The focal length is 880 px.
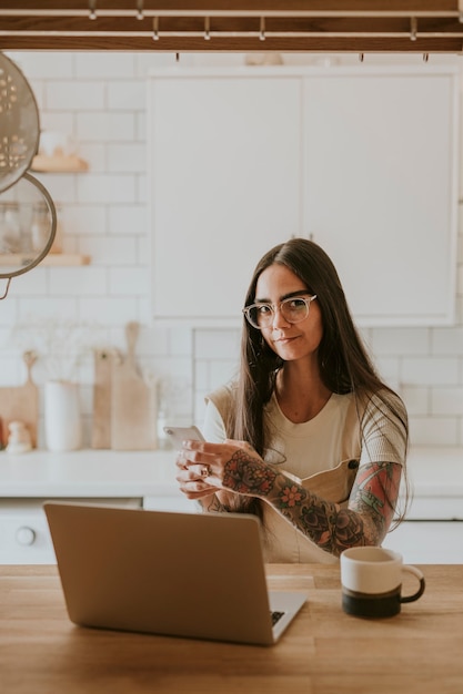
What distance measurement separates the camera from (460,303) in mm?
3738

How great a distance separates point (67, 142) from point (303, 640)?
2631 millimetres

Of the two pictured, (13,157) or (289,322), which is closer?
(13,157)

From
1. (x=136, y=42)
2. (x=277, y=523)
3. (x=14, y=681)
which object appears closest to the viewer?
(x=14, y=681)

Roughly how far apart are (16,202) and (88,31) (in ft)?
1.44

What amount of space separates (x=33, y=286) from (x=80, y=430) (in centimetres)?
66

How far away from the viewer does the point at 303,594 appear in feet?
5.60

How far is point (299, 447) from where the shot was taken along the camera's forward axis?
7.67ft

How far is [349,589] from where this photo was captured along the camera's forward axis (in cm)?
158

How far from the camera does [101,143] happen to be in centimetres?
378

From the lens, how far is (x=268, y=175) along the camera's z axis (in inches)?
132

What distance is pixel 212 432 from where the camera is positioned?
2396 mm

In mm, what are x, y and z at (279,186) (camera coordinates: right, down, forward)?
(181, -610, 3355)

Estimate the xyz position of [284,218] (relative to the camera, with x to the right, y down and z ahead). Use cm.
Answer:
(20, -49, 337)

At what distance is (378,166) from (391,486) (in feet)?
5.43

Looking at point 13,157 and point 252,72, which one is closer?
point 13,157

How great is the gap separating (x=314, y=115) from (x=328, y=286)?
4.20 feet

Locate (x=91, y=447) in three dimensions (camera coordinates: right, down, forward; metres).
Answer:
(-0.60, 0.43, 3.82)

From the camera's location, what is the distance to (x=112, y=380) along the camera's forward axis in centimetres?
378

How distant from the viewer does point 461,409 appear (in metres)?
3.78

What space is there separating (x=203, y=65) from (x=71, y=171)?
0.69 m

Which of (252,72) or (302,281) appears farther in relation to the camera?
(252,72)

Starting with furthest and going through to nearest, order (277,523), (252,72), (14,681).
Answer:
(252,72) > (277,523) > (14,681)
